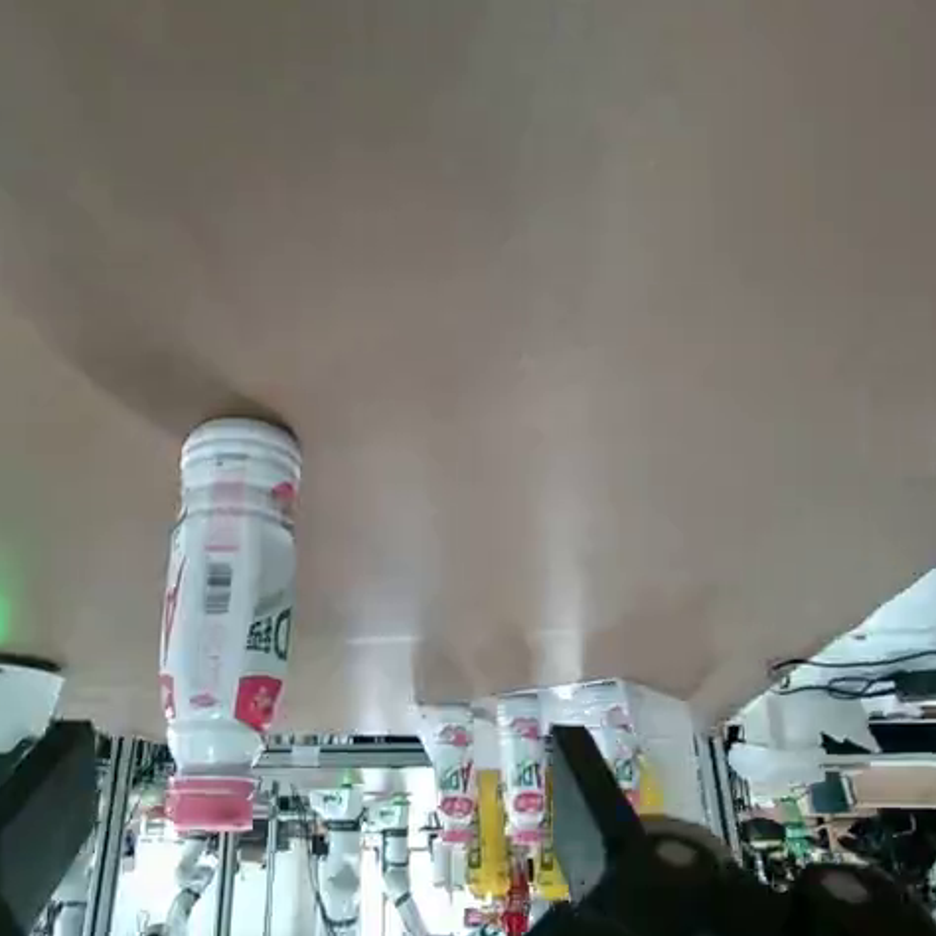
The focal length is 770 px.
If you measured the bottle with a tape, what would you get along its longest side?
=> ~0.202 meters
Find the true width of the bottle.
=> ~0.061 meters
